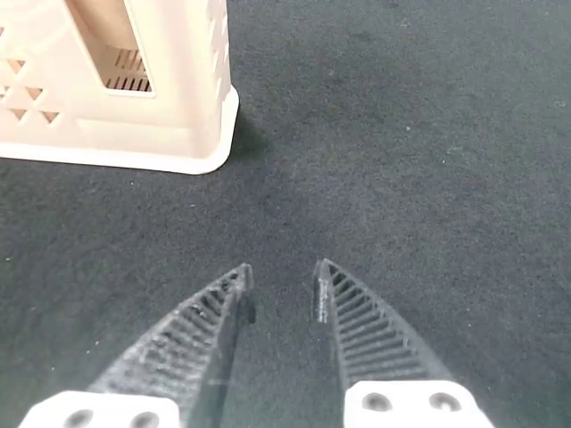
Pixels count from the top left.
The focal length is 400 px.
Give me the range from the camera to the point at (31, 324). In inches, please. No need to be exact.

Approx. 8 inches

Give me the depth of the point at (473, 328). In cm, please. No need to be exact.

Approx. 20 centimeters

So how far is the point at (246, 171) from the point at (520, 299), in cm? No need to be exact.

Approx. 16 centimeters

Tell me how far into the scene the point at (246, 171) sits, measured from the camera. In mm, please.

Approx. 238 millimeters

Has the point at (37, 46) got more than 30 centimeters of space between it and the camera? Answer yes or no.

No

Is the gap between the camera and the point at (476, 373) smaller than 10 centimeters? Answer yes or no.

No

